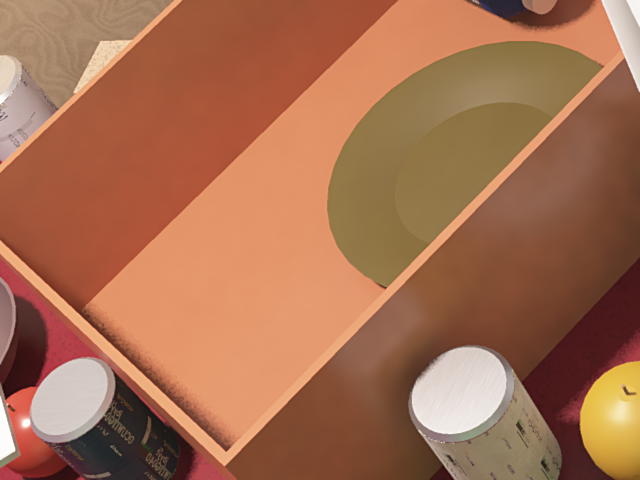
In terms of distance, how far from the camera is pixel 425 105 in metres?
1.360

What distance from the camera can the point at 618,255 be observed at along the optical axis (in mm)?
1172

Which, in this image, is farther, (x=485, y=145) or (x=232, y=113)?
(x=232, y=113)

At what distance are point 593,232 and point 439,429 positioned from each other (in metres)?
0.204

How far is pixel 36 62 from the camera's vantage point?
1985 mm

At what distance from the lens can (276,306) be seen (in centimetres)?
130.9

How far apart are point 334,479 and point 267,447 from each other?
0.076 m

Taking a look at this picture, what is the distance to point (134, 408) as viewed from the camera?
120.6 centimetres

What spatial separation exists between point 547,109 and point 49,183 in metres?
0.416

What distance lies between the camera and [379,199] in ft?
4.335

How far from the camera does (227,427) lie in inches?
49.39

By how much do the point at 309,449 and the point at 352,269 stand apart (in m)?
0.270

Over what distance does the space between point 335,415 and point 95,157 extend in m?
0.395

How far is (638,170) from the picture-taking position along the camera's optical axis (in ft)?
3.746

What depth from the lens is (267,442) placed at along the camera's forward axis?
102.8 cm

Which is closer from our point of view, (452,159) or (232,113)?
(452,159)

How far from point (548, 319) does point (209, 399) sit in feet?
0.958

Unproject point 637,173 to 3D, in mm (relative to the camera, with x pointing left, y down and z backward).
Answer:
(-227, -48, -1142)

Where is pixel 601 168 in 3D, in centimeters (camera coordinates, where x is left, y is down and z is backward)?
(-19.7, -5.0, -111.5)

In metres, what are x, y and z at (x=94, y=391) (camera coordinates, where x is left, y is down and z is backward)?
(0.168, 0.113, -1.187)
